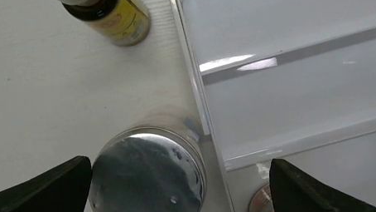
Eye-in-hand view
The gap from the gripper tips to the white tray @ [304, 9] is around 8 in.
